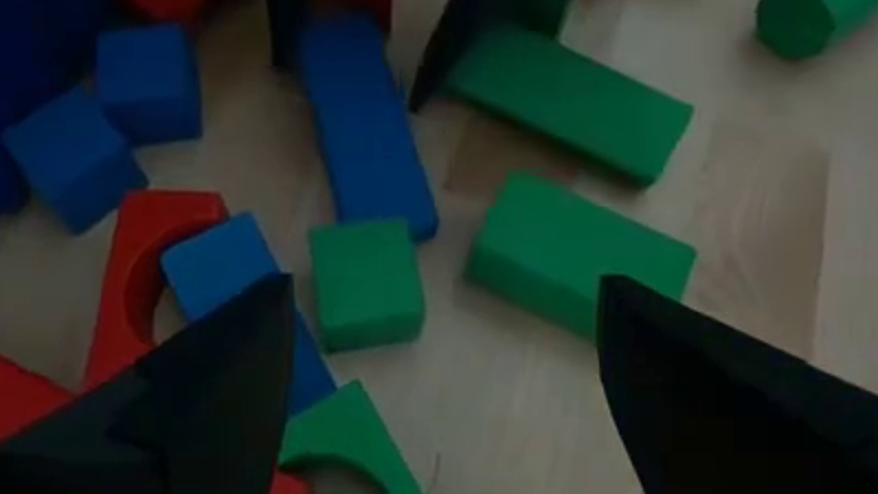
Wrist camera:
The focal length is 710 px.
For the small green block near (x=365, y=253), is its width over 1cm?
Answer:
yes
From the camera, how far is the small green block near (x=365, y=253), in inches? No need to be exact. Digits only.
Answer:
8
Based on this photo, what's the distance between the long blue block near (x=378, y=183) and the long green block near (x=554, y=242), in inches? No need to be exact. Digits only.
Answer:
2
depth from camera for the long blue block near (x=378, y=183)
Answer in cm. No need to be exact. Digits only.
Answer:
23
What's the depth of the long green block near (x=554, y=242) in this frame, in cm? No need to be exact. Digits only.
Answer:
21
